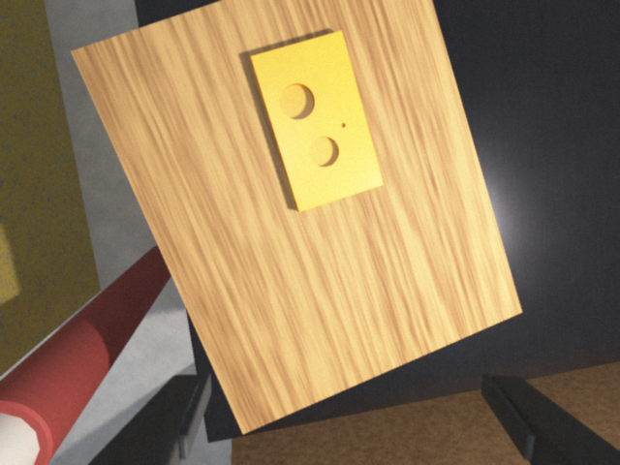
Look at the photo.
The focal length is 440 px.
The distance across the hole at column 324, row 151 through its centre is 2.9 centimetres.
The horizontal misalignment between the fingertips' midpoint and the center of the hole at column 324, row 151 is 8.6 centimetres.
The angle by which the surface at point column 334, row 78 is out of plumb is 90°.
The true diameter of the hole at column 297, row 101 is 3.3 centimetres.
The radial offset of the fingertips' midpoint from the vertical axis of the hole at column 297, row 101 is 11.5 centimetres.
